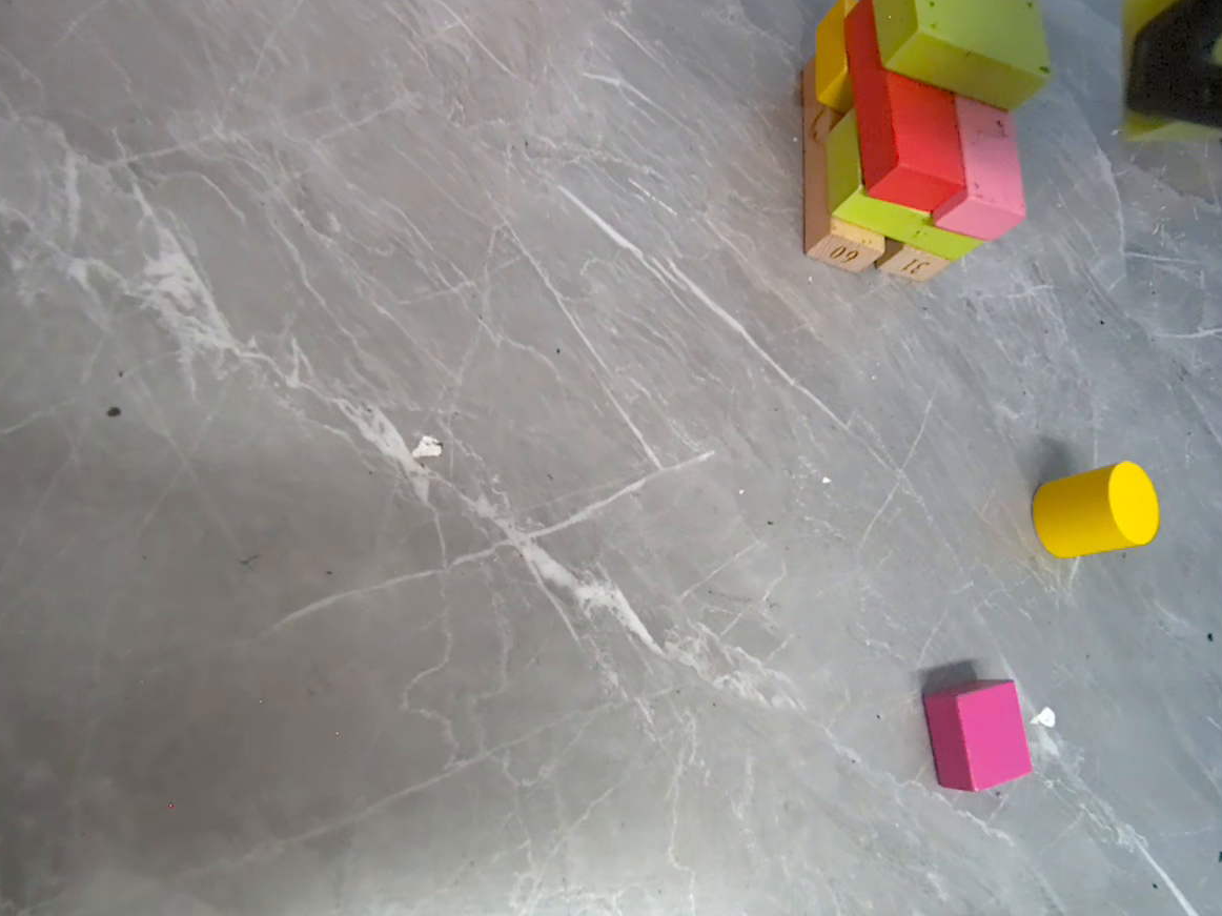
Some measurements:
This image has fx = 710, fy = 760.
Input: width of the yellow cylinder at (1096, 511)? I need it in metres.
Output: 0.029 metres
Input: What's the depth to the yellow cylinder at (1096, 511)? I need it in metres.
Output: 0.265 metres
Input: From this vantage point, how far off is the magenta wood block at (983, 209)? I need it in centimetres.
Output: 23.7 centimetres
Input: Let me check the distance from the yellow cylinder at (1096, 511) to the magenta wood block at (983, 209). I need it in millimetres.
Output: 113 millimetres
